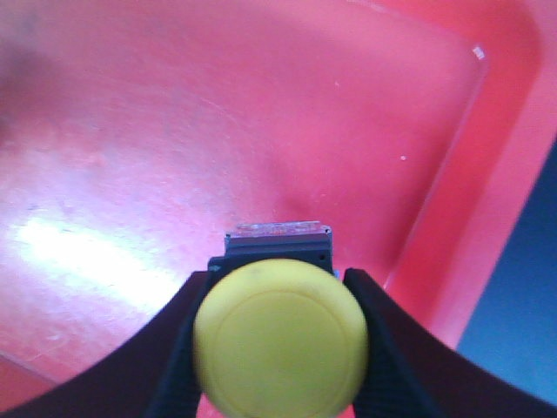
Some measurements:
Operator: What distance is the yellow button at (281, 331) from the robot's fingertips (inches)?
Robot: around 1.1 inches
